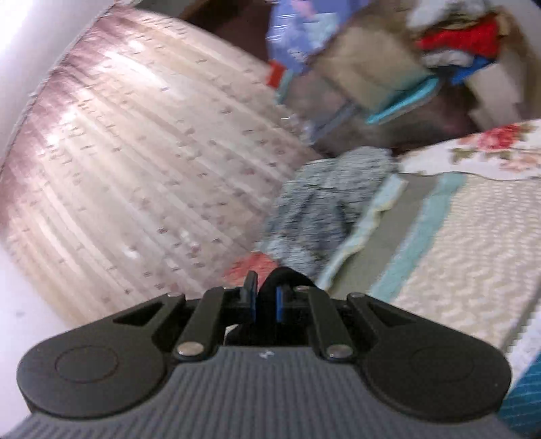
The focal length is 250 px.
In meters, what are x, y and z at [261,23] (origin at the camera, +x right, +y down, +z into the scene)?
(-0.036, -1.473, 1.511)

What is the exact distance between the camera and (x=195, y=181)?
1.423m

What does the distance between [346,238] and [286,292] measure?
30.33 inches

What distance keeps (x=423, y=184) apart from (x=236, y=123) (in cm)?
114.6

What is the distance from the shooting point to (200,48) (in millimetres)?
1405

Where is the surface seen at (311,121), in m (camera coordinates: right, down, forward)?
(0.212, -0.452, 1.121)

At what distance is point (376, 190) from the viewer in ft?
2.607

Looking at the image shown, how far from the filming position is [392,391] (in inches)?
1.51

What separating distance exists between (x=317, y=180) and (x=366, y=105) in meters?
0.370

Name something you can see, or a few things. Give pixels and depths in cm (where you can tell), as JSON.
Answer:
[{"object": "black pants", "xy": [282, 279]}, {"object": "pleated floral curtain", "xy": [135, 162], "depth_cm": 136.5}]

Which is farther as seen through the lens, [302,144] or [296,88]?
[302,144]

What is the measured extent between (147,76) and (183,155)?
0.650 meters

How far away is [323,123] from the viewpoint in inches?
41.60

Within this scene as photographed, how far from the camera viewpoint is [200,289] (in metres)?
1.433

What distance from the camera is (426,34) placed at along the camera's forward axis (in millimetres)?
360

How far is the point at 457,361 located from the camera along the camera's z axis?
0.136ft

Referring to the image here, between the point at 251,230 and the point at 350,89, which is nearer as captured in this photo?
the point at 350,89

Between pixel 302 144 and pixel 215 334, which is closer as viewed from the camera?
pixel 215 334
